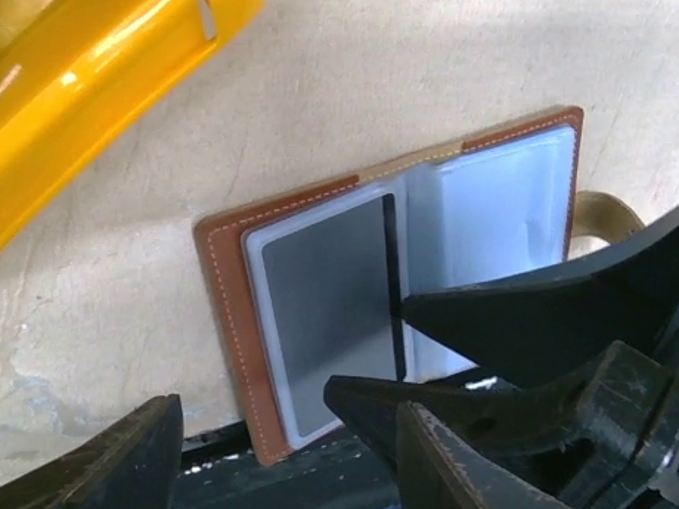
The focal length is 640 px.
To line up with the wallet near (447, 219), the gripper must shift right.
Looking down the gripper's axis, the fingertips are behind the wallet near (447, 219) by 10 cm.
